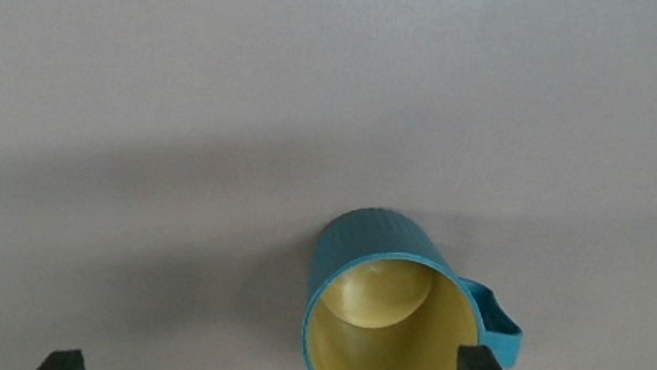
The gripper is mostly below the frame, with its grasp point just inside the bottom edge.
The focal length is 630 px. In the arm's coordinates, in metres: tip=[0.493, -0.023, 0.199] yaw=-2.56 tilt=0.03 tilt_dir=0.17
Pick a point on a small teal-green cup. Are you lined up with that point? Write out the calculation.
Small teal-green cup: pixel (385, 323)
Where the gripper would land: (302, 196)
Offset right in the image ~ 0.048 m
Offset up in the image ~ -0.077 m
Image right, in the arm's axes = (cos(yaw), sin(yaw)) = (cos(-2.56), sin(-2.56)) = (-0.836, -0.549)
Image up, in the arm's axes = (-sin(yaw), cos(yaw)) = (0.549, -0.836)
Move = offset right * image right + offset up * image up = 0.048 * (-0.836, -0.549) + (-0.077) * (0.549, -0.836) = (-0.082, 0.038) m
New position = tip + move = (0.493, -0.023) + (-0.082, 0.038) = (0.411, 0.015) m
Distance to move = sqrt((-0.082)**2 + 0.038**2) = 0.090 m
Lined up (within 0.02 m)? 0.090 >= 0.02, so no
